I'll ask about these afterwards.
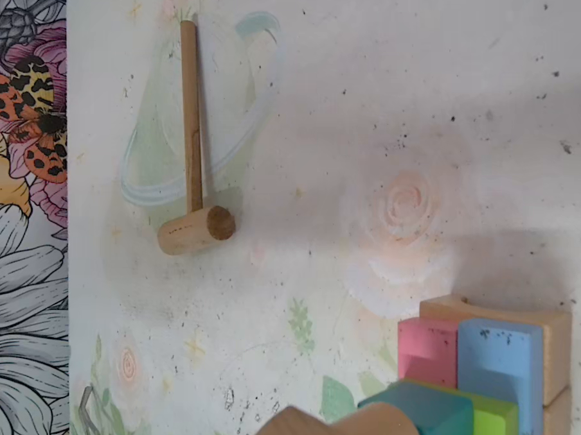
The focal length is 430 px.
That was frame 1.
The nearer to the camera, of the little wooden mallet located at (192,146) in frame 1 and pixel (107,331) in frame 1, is the little wooden mallet located at (192,146) in frame 1.
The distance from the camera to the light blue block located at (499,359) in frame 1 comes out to 14.3 centimetres.
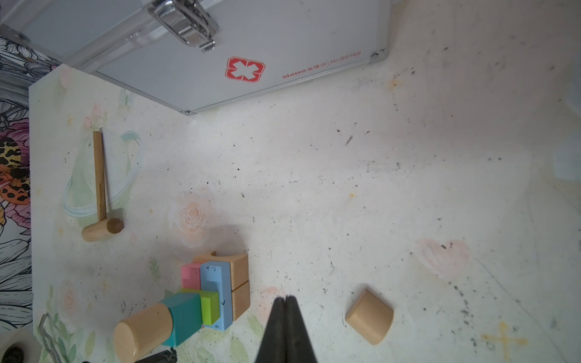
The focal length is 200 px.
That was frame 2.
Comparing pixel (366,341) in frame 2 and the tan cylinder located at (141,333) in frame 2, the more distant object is pixel (366,341) in frame 2.
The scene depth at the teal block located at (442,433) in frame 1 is 12.4 centimetres.
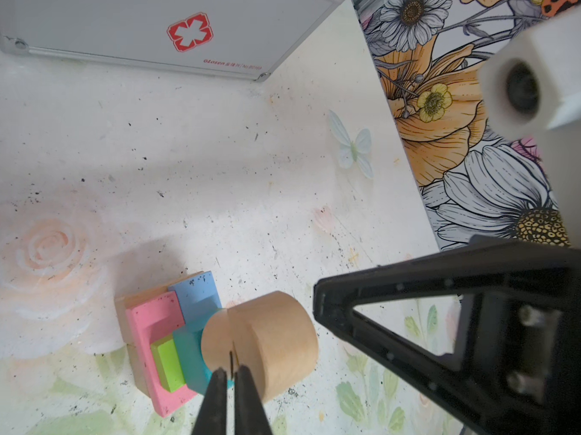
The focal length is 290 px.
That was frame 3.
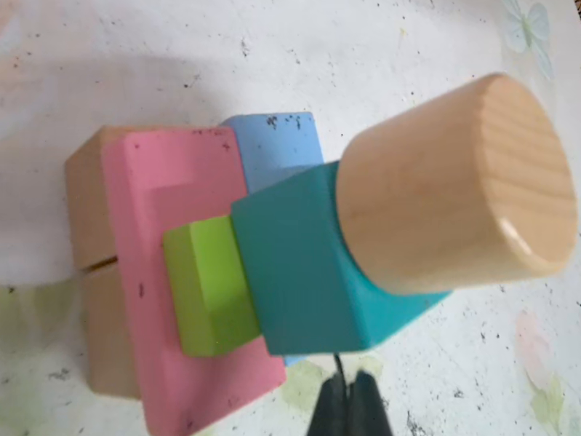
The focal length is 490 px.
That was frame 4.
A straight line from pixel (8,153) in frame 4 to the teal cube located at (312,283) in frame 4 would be 9.5 centimetres long.
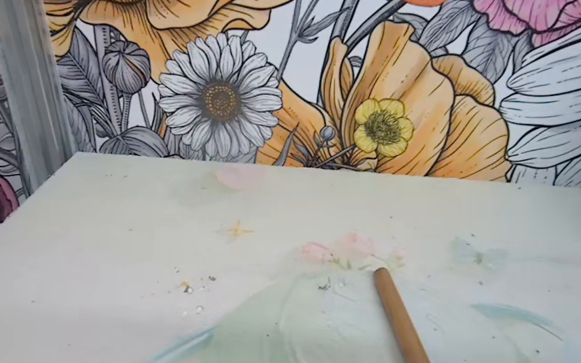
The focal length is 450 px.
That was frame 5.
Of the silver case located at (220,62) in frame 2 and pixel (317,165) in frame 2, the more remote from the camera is pixel (317,165) in frame 2.
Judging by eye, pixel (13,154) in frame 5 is 44.9 centimetres from the camera.
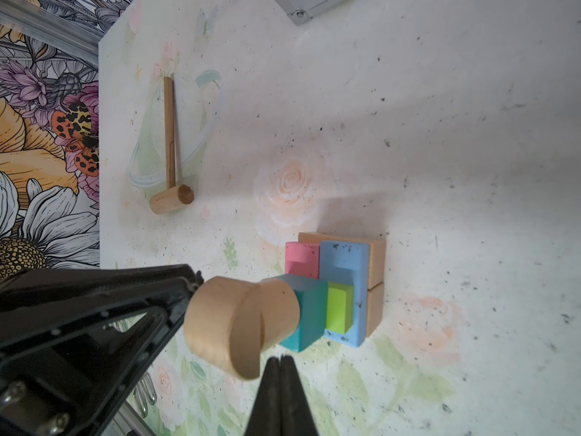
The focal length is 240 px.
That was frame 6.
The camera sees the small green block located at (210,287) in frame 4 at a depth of 10.2 centimetres.
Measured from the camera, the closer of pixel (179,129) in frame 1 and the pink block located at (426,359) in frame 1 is the pink block located at (426,359) in frame 1.
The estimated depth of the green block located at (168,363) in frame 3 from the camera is 14.5 centimetres.
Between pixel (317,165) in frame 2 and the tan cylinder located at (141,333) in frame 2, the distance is 19.5 centimetres.
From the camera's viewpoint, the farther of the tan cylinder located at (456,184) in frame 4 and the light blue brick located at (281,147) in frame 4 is the light blue brick.
